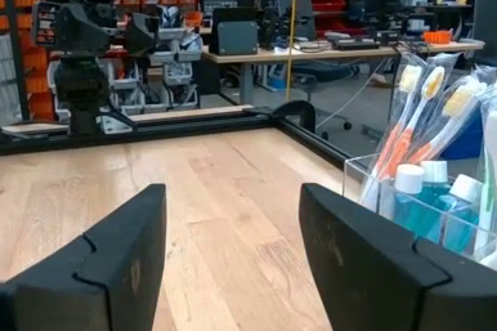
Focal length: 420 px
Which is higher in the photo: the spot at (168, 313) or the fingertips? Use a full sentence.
In the photo, the fingertips appear higher than the spot at (168, 313).
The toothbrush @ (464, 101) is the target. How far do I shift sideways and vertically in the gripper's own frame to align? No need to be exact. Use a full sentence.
To center the toothbrush @ (464, 101) on the tool axis, the gripper moves 22 cm right and 5 cm down.
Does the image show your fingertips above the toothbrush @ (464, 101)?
No.
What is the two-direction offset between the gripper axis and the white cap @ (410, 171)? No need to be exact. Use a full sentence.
To line the gripper up with the white cap @ (410, 171) in its own frame, it should move 18 cm right and 11 cm down.
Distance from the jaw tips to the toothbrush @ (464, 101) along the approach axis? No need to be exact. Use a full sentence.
Counting only the direction the gripper points, the toothbrush @ (464, 101) is ahead of the jaw tips by 25 cm.
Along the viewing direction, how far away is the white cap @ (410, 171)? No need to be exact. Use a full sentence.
The distance between the lens and the white cap @ (410, 171) is 37 cm.
